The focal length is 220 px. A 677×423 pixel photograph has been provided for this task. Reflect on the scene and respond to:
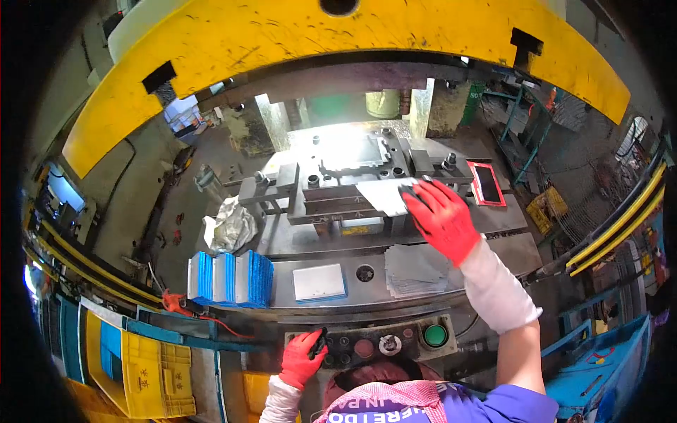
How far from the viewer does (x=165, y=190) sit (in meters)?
2.079

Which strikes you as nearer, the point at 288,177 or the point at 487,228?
the point at 288,177

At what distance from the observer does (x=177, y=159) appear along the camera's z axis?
2.248 metres

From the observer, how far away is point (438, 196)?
296mm

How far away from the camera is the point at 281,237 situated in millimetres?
615

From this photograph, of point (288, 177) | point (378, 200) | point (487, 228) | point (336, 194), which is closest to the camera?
point (378, 200)

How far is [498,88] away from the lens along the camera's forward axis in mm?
2504

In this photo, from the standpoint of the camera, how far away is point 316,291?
0.506 metres

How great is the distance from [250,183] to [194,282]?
1.105ft

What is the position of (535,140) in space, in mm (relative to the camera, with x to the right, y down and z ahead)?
(2312, -992, 1831)

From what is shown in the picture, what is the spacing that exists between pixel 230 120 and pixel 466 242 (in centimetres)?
85.2

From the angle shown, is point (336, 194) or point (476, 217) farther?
point (476, 217)

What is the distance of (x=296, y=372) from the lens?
13.24 inches

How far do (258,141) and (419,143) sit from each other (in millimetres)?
638

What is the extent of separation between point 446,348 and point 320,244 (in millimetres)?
519

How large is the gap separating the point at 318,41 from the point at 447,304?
2.554 feet

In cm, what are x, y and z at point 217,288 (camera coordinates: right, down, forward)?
(-36.1, 18.6, 48.7)

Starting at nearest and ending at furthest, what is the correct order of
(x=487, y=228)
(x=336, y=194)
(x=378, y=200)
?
(x=378, y=200) → (x=336, y=194) → (x=487, y=228)

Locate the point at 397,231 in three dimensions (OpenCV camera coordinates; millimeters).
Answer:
(125, 32, 573)

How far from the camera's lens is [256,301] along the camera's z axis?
445 mm

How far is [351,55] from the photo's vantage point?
0.201 metres

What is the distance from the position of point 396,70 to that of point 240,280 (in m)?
0.562
